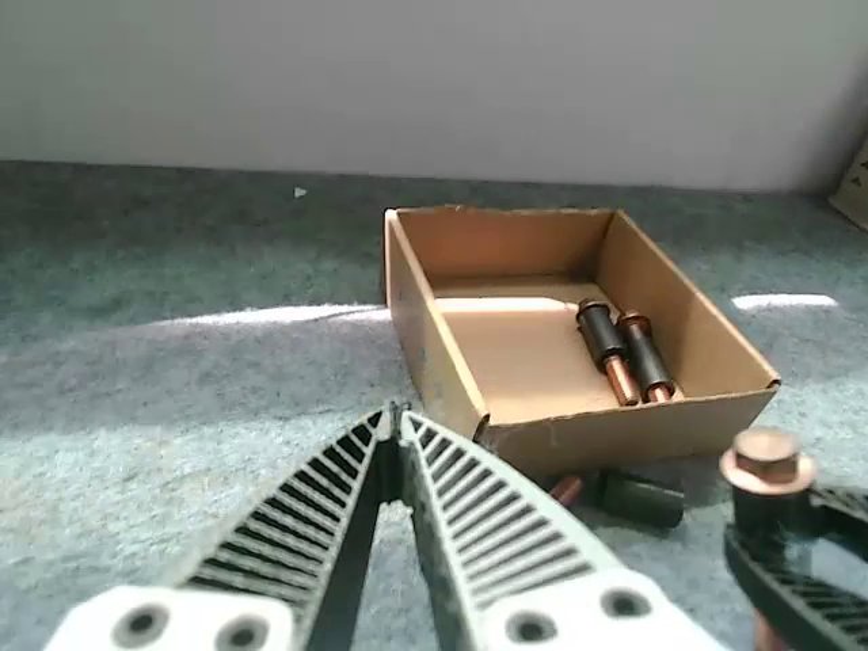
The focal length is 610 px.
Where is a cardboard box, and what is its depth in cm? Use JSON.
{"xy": [486, 285], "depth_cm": 38.2}
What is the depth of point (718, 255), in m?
0.464
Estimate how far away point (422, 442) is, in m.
0.120
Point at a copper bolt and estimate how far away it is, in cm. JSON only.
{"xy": [625, 389], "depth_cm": 31.6}
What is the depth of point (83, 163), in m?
0.418
